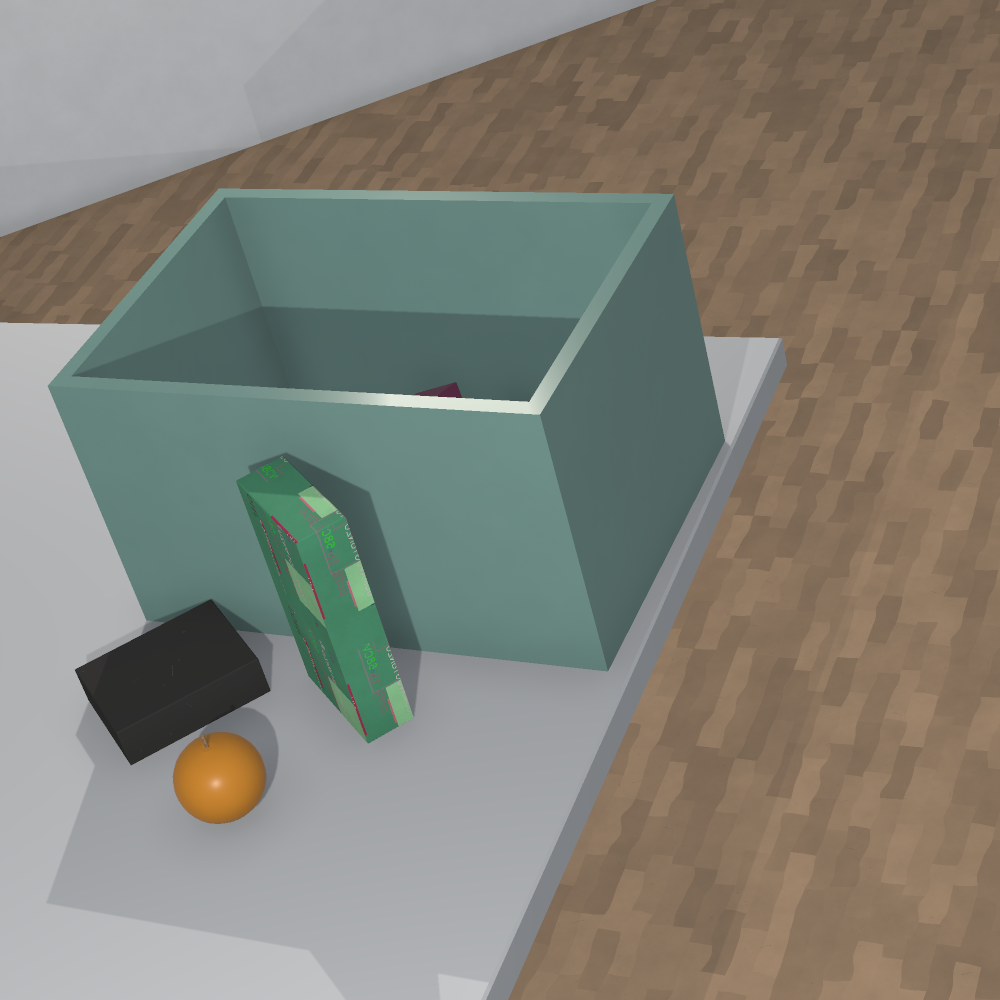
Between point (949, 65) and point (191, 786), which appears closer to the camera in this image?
point (191, 786)

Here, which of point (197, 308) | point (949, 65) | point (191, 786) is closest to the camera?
point (191, 786)

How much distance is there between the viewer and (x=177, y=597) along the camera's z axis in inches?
66.35

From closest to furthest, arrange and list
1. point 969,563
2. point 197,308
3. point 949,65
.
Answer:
point 197,308 < point 969,563 < point 949,65

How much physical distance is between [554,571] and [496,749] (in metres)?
0.13

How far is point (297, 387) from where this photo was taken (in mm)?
1856

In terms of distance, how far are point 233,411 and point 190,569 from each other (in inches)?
6.86

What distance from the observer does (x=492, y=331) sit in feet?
5.69

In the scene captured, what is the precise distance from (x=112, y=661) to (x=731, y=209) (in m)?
2.02

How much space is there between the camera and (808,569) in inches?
108.80

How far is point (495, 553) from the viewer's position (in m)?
1.52

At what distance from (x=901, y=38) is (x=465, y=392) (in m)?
2.22

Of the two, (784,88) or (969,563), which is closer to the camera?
(969,563)

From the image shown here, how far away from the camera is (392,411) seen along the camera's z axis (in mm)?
1473

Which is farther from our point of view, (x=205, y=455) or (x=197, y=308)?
(x=197, y=308)

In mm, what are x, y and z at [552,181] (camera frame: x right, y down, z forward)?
(85, -514, 3664)

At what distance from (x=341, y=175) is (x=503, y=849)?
253.8 centimetres

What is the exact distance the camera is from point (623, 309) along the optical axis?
5.034 ft

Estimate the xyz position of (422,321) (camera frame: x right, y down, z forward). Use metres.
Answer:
(-0.060, -0.138, 1.756)

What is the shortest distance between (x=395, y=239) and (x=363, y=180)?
2133 millimetres

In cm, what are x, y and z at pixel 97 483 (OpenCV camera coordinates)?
(-29.0, -1.2, 163.6)

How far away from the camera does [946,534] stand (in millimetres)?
2757

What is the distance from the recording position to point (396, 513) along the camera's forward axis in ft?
5.03
